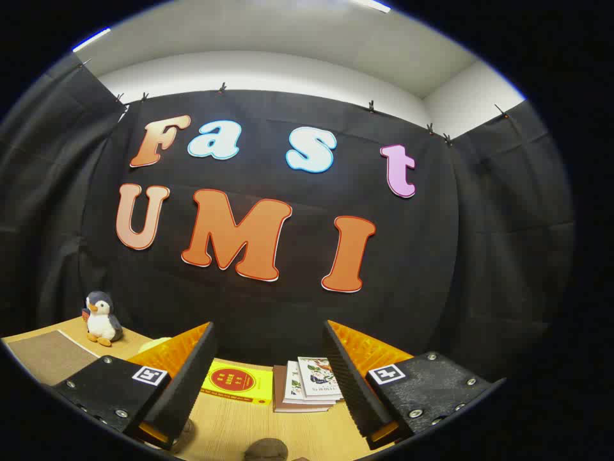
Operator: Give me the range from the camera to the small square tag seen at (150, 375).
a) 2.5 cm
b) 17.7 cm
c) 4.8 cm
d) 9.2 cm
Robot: c)
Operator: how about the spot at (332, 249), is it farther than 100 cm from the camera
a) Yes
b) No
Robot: b)
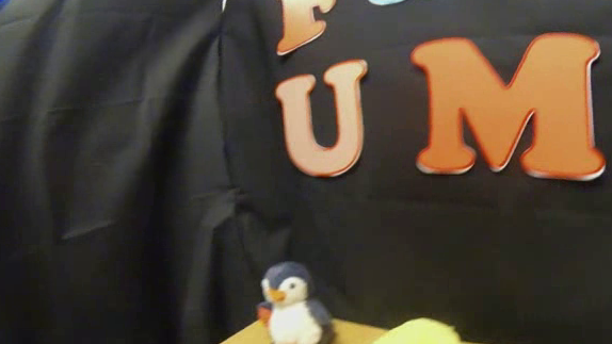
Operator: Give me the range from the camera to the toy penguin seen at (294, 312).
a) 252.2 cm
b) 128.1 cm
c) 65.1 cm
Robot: c)
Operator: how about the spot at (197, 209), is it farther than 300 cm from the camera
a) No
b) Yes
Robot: a)
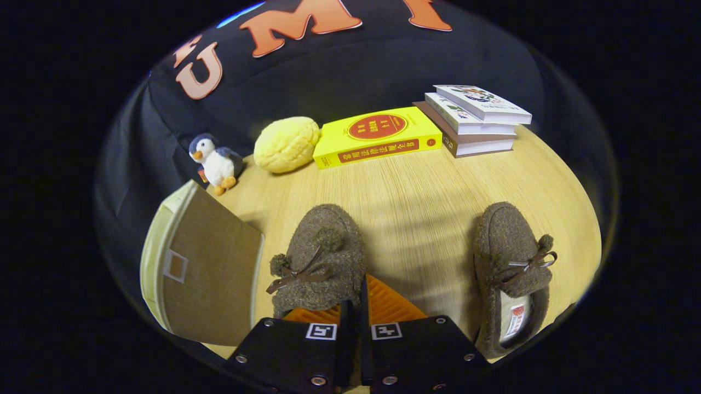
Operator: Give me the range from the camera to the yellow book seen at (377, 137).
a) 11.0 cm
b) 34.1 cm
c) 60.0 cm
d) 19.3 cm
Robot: b)
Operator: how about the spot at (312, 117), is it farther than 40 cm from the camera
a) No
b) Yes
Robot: b)
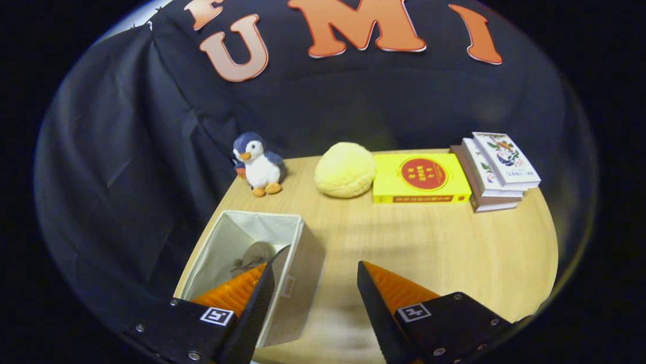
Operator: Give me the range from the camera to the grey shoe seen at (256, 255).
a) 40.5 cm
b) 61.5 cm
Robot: a)
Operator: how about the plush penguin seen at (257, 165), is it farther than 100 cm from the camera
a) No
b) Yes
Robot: a)
